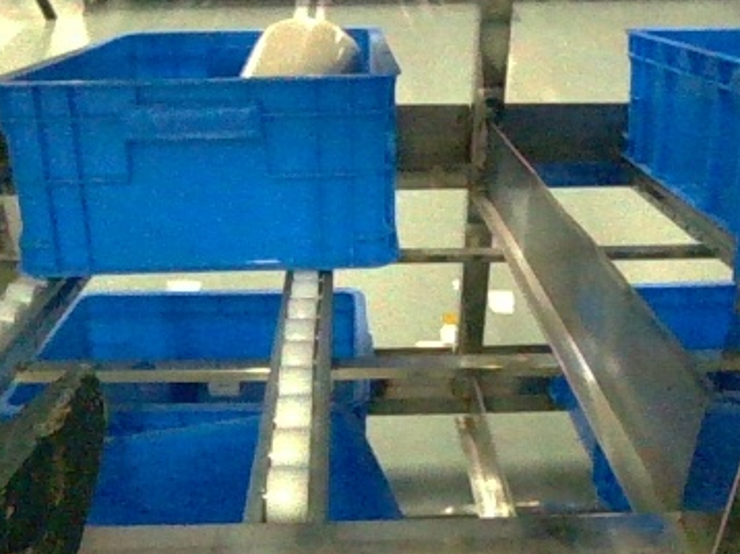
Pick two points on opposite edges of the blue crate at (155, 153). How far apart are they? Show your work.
True size ≈ 29.9 cm
Edges: (11, 158), (395, 145)
Size in pixels = √((395 − 11)² + (158 − 145)²) = 384 px
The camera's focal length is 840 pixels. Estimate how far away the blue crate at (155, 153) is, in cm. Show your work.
Distance = focal length × true size ÷ size in pixels = 840 × 29.9 ÷ 384 = 65.4 cm
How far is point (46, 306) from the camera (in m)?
0.69
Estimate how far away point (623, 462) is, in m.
0.51
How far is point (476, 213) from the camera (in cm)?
105.0
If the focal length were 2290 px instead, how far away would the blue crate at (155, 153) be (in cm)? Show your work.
Distance = focal length × true size ÷ size in pixels = 2290 × 29.9 ÷ 384 = 178.3 cm
